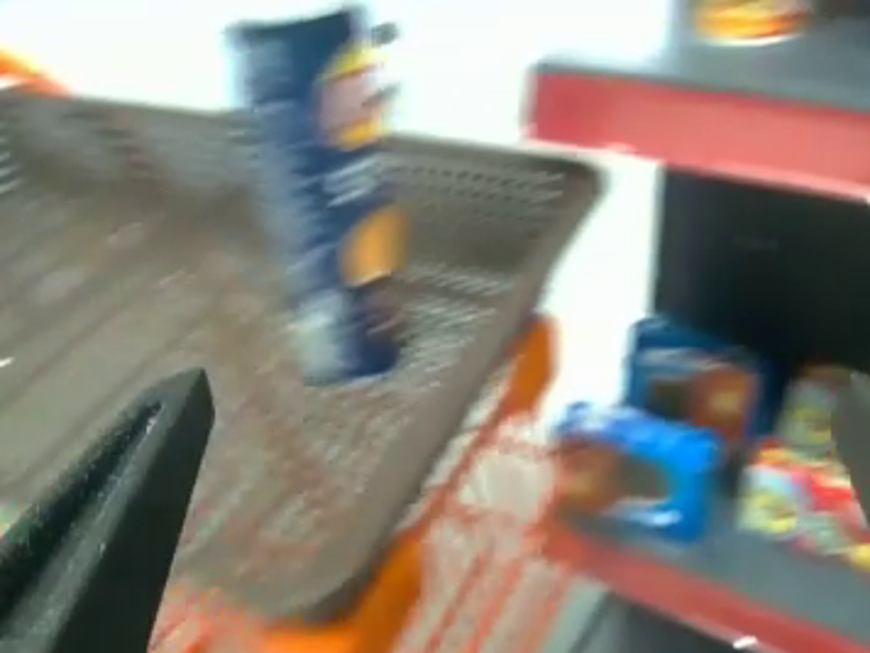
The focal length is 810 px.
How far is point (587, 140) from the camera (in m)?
0.469
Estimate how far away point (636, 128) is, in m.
0.454
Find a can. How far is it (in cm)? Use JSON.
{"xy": [304, 55], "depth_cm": 34.4}
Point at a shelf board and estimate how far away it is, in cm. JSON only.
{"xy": [761, 595], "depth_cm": 69.7}
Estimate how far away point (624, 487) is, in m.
0.724
